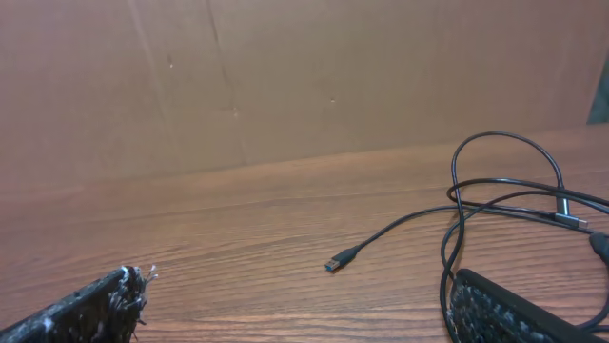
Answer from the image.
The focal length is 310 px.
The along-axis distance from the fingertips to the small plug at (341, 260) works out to 209 millimeters.
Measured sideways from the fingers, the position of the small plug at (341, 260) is 44 millimeters to the right.
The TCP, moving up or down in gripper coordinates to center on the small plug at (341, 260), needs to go 171 millimeters down.
